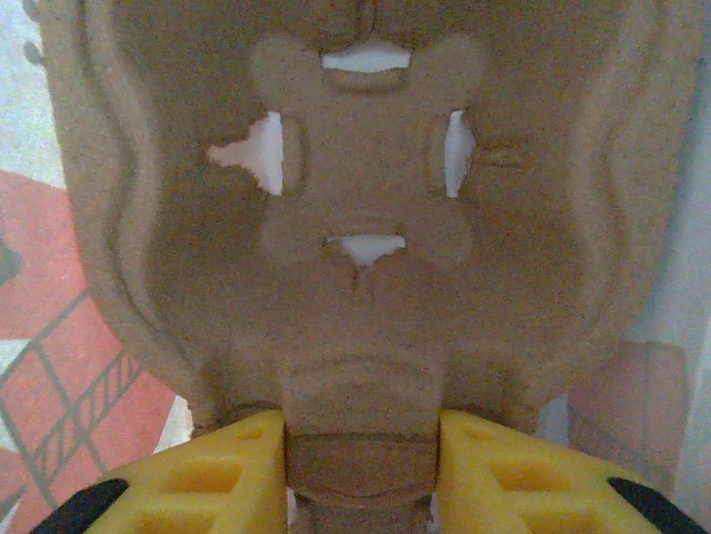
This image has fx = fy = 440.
Determine whether the carrier @ 356,223 is positioned at a distance of less than 200 millimetres from the camera. Reply YES or NO.
YES

Is the spot at 407,154 out past 200 millimetres from the camera? Reply YES or NO.
NO

Is the distance from the camera to the spot at 423,247 smaller than the distance from the camera to the spot at 476,348? Reply YES or NO.
NO

